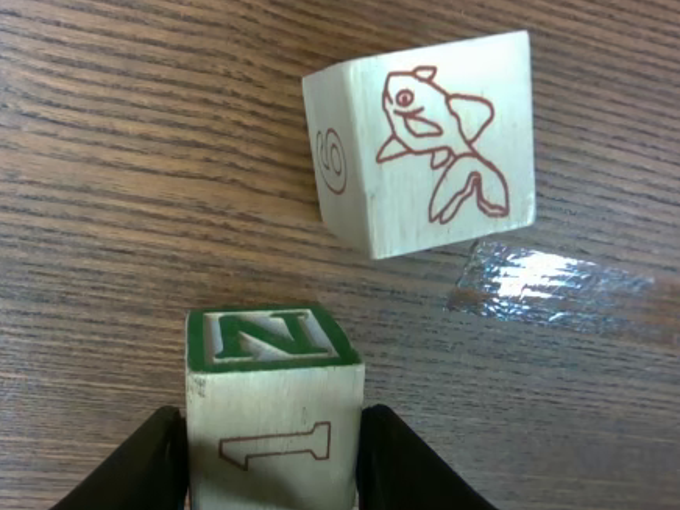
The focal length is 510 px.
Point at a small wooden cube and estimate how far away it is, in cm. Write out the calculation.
Location: (418, 113)
Endpoints: (412, 50), (444, 244)
Size in the image = √((444 − 412)² + (244 − 50)²) = 197 px
True size ≈ 3.0 cm
Distance from the camera = focal length × true size ÷ size in the image = 510 × 3.0 ÷ 197 = 7.8 cm
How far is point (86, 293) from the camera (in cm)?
10.4
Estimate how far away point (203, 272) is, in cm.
10.7
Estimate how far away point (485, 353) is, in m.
0.124
